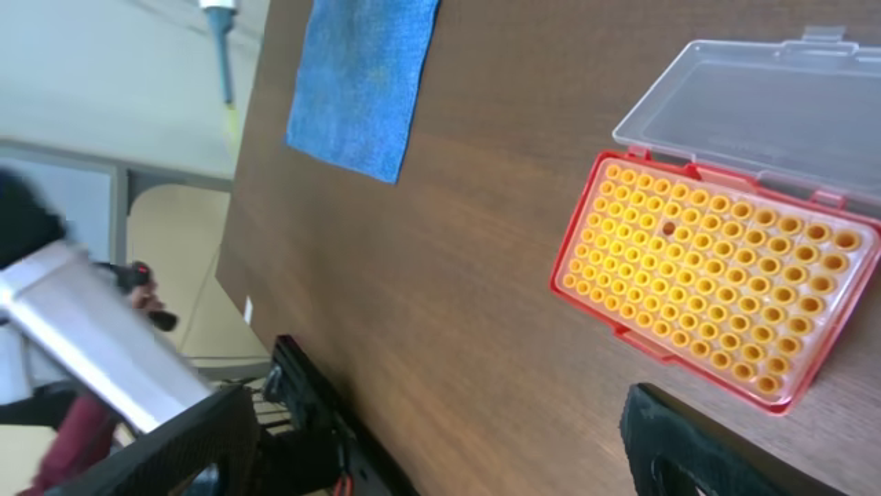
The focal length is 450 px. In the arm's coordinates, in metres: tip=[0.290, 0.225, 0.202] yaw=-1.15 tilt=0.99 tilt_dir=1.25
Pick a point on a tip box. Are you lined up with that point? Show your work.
Tip box: at (716, 291)
Going straight down, the gripper lands at: (697, 349)
Error right in the image ≈ 0.008 m
Error up in the image ≈ 0.026 m
Image right, in the arm's axes = (cos(yaw), sin(yaw)) = (cos(-1.15), sin(-1.15)) = (0.408, -0.913)
Image up, in the arm's axes = (-sin(yaw), cos(yaw)) = (0.913, 0.408)
Move = error right * image right + error up * image up = 0.008 * (0.408, -0.913) + 0.026 * (0.913, 0.408) = (0.027, 0.003) m
Target = tip + move = (0.290, 0.225) + (0.027, 0.003) = (0.317, 0.228) m
Length of the move = sqrt(0.027^2 + 0.003^2) = 0.027 m
Lined up (within 0.02 m)? 0.027 >= 0.02, so no
